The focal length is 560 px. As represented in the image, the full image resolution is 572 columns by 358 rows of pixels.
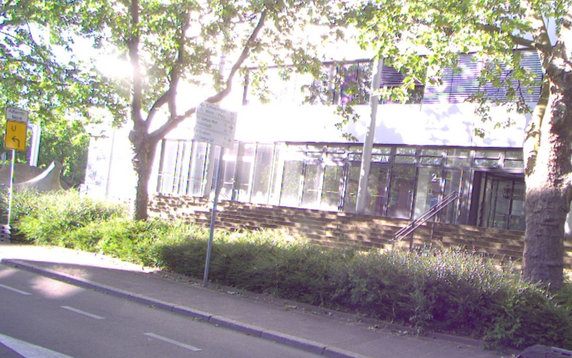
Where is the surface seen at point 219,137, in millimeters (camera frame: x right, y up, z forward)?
(-1265, 771, 11629)

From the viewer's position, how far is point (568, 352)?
263 inches

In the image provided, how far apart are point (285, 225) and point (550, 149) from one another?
1309cm

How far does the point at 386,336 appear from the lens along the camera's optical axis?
8.30 metres

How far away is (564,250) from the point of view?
26.7ft

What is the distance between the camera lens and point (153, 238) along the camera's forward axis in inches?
543

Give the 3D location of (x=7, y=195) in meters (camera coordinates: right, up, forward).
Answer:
(-8.04, -0.56, 17.83)

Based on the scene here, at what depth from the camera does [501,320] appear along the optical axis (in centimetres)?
763

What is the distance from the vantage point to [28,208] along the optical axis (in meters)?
17.1

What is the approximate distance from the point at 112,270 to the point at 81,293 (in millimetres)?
2698

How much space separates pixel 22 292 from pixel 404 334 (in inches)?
240

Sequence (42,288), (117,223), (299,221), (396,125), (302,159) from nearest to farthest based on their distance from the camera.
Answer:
(42,288)
(117,223)
(299,221)
(396,125)
(302,159)

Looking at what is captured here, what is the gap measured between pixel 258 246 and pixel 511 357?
651 cm

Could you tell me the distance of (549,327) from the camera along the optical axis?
23.8 feet

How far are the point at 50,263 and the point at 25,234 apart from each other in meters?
3.81

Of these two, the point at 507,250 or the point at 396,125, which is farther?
the point at 396,125

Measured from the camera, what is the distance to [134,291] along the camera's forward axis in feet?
34.4

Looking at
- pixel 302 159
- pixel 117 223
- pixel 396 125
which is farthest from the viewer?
pixel 302 159

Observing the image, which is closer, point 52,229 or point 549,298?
point 549,298

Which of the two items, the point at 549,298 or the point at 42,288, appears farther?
the point at 42,288

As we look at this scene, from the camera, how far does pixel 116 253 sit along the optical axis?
13918mm

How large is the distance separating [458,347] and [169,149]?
29.2m

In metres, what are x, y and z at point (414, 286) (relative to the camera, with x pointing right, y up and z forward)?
(2.08, -1.66, 8.73)
